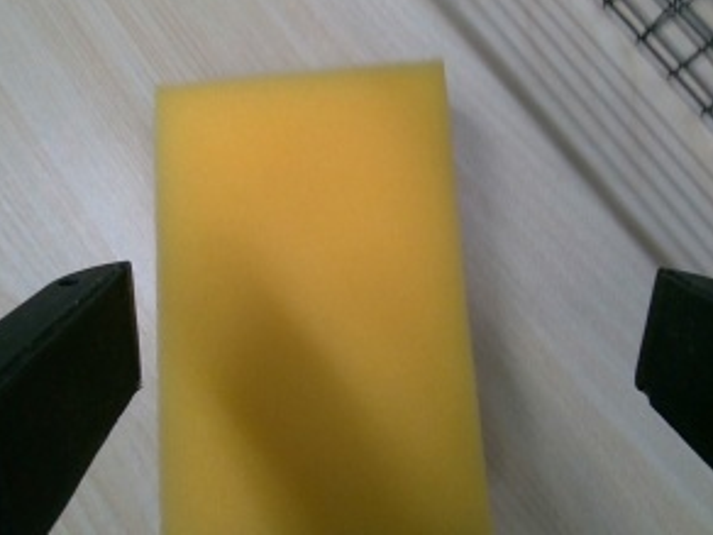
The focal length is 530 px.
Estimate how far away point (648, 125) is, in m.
0.145
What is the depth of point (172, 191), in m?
0.123
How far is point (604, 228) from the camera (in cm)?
14.3
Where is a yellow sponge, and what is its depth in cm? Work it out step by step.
Position in the image: (318, 409)
Opposite edges: (163, 323), (462, 297)
Size in pixels = √((462 − 163)² + (323 − 297)²) = 300 px
True size ≈ 6.7 cm
Distance from the camera = focal length × true size / size in pixels = 530 × 6.7 / 300 = 11.8 cm
